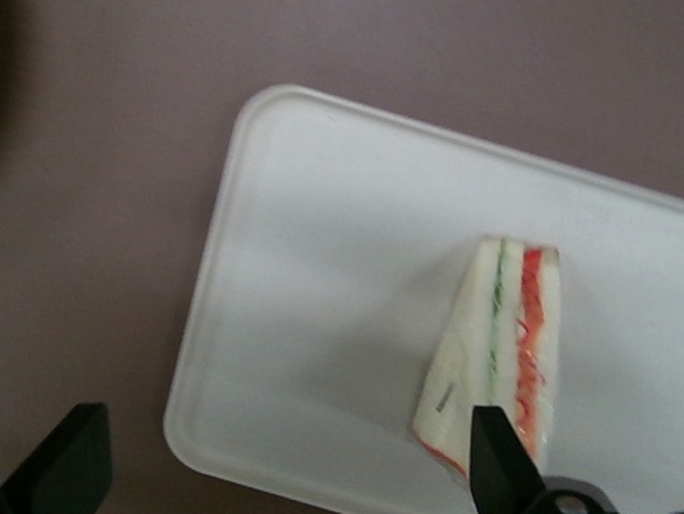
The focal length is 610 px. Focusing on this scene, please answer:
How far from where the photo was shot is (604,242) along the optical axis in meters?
0.373

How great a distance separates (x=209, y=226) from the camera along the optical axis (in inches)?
15.24

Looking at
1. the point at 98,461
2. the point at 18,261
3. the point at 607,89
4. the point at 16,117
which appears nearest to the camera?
the point at 98,461

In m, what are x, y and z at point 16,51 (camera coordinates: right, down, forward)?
(-0.198, -0.125, 0.363)

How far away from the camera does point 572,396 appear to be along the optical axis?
401 millimetres

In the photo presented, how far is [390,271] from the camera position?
0.386m

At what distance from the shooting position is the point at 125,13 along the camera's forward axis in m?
0.355

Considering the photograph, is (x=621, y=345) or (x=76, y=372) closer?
(x=621, y=345)

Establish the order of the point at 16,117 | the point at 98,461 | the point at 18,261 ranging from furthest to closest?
the point at 18,261 > the point at 16,117 > the point at 98,461

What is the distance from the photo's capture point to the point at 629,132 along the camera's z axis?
356 millimetres

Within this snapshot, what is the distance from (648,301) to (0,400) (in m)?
0.435

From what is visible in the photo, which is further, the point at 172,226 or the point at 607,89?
the point at 172,226

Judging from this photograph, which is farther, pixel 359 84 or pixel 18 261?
pixel 18 261

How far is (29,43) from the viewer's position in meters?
0.361

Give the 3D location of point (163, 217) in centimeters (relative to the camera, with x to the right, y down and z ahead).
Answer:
(-11.3, -2.5, 38.7)

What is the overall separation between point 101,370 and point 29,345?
52 millimetres

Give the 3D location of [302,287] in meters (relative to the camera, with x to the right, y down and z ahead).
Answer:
(-0.025, 0.019, 0.392)

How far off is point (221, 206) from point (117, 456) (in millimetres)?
196

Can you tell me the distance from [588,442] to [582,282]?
0.360 feet

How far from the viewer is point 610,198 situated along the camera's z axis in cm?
36.6

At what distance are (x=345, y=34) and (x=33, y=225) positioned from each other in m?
0.233

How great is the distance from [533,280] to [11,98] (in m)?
0.341

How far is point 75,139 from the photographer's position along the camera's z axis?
1.235 feet
